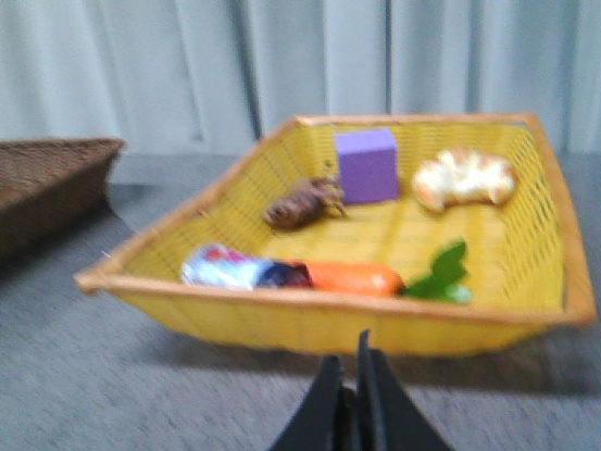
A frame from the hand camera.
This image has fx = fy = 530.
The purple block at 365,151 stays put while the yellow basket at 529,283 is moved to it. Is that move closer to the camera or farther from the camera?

farther

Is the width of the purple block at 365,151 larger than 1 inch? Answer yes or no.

yes

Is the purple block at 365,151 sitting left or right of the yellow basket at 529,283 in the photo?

left

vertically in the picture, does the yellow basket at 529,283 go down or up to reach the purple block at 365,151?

up

